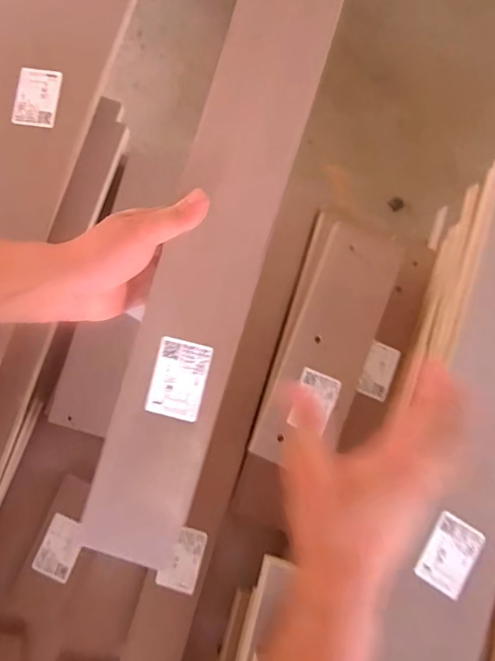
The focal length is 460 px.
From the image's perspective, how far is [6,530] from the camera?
48.9cm

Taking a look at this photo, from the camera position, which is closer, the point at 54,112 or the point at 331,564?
the point at 331,564

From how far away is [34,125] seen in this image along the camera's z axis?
1.361 feet

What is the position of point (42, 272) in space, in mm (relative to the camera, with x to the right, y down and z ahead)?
(-148, -42, 308)

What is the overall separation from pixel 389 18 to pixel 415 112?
0.329 meters

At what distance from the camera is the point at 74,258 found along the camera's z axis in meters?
0.312

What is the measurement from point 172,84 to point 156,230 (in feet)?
4.198

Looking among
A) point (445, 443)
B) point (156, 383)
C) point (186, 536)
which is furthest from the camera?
point (186, 536)

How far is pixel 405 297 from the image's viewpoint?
0.576 meters

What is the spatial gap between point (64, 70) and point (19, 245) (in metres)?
0.239

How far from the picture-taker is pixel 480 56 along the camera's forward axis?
1.531 m

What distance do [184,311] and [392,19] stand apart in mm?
1637

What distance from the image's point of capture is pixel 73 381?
0.455 metres

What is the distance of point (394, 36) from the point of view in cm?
156.3

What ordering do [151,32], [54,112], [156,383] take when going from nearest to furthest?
[156,383], [54,112], [151,32]

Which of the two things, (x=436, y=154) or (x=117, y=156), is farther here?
(x=436, y=154)

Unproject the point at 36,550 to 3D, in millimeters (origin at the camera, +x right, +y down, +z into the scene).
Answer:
(-233, 237, 493)

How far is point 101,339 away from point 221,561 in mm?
297

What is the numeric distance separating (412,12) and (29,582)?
72.91 inches

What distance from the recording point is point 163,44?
1.398m

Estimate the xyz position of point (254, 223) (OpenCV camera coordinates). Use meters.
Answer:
(0.001, -0.087, 0.367)

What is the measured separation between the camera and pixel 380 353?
1.861 ft

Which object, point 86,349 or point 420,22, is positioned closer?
point 86,349
